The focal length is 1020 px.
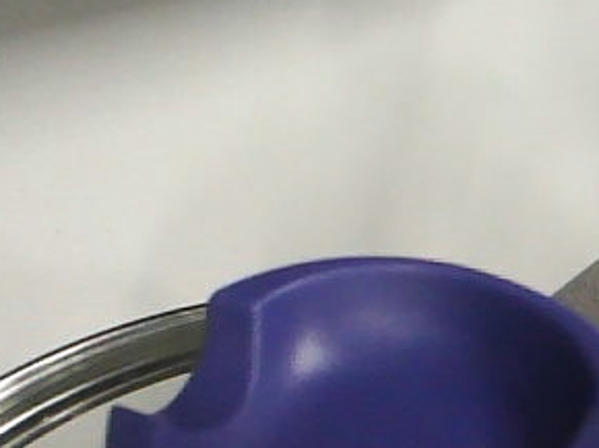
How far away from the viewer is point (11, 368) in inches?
14.03

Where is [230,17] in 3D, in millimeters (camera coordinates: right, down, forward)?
(-26, -78, 388)

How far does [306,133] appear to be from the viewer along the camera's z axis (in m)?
0.44

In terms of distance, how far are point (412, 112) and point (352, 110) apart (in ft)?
0.15

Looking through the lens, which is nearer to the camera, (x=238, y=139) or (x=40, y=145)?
(x=40, y=145)

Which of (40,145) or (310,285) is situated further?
(40,145)

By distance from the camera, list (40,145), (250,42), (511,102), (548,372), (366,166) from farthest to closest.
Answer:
(511,102) > (366,166) > (250,42) > (40,145) > (548,372)

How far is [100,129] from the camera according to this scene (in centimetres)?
35.8

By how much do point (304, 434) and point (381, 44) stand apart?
35.5 centimetres

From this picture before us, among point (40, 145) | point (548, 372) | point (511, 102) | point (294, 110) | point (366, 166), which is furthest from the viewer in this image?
point (511, 102)

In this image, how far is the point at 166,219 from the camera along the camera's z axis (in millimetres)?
392

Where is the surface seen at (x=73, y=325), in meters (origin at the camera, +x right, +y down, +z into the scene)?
(-0.080, 0.036, 0.372)

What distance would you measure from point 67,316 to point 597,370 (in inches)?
10.93

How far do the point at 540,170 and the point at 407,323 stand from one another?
0.49 meters

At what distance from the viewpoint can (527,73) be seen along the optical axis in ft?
1.84

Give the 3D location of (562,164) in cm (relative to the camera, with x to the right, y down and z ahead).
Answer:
(16.4, -3.8, 62.5)

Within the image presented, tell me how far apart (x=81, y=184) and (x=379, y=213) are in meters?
0.18

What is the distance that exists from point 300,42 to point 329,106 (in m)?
0.04

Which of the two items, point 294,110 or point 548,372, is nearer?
point 548,372

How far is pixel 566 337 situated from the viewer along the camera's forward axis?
0.407 ft

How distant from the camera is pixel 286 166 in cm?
43.4

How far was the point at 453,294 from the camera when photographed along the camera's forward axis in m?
0.14

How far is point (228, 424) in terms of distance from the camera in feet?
0.39
